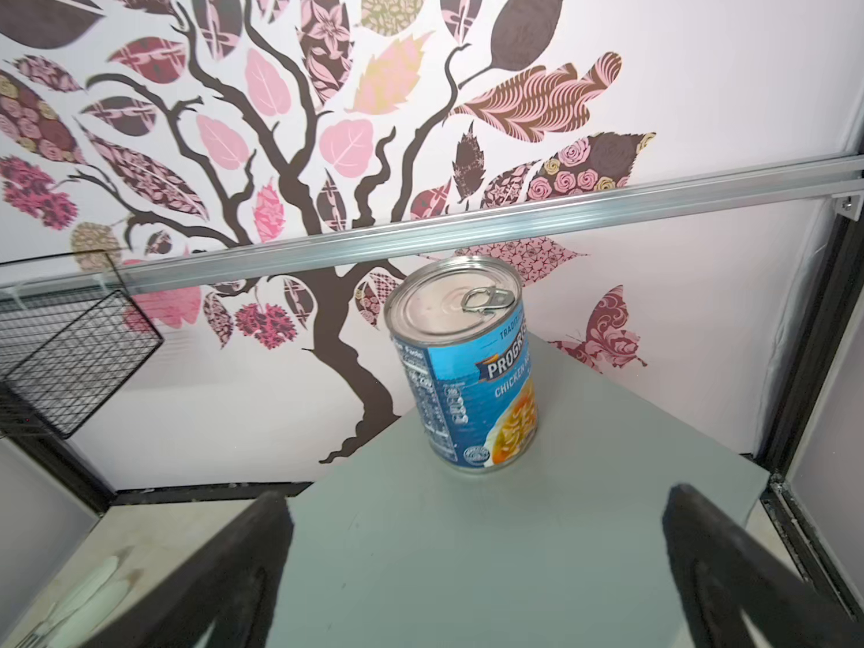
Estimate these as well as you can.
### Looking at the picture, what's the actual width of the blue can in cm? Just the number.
7.5

